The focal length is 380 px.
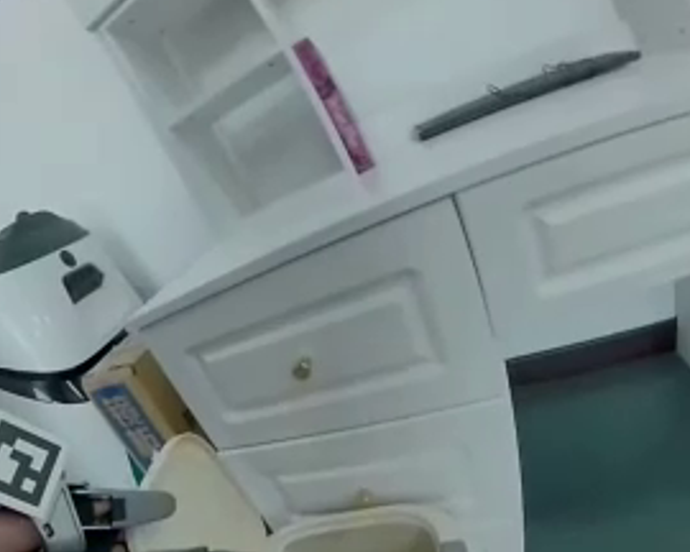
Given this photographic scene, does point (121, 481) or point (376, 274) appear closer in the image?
point (376, 274)

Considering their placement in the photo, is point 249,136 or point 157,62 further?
point 249,136

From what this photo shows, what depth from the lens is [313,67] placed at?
653 millimetres

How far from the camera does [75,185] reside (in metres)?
1.120

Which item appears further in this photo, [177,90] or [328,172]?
[328,172]

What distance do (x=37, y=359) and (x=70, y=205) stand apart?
68.8 cm

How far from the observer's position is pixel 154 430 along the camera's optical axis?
59.6 cm

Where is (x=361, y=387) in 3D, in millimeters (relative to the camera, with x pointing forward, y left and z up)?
(435, -22, -123)

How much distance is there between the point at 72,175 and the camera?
3.622 ft

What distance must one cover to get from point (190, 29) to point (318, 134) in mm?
423

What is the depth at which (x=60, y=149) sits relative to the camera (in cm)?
107.3

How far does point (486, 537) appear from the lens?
517 millimetres

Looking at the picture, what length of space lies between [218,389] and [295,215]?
0.847 ft

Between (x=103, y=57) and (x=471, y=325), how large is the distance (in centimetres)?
119.8

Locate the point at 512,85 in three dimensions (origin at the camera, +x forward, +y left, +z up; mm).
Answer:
(838, -371, 405)

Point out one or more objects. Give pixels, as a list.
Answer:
- raised lid [198,474]

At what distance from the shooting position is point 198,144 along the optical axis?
80.0 centimetres

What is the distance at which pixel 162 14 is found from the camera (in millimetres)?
728
